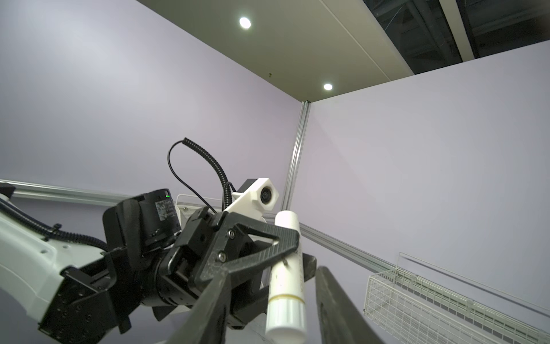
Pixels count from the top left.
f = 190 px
**Question:** In the wrist image, what vertical offset does the white cylindrical glue stick have from the end effector's pointing axis? Reply in plain English.
**Answer:** Looks like 0.034 m down.

**Question:** If I'm looking through this camera, how far away is the white cylindrical glue stick? Reply in plain English.
**Answer:** Somewhere near 0.108 m.

**Question:** Which way, and how far, should the hand shift sideways to be centered on the white cylindrical glue stick? Reply in plain English.
**Answer:** 0.007 m right.

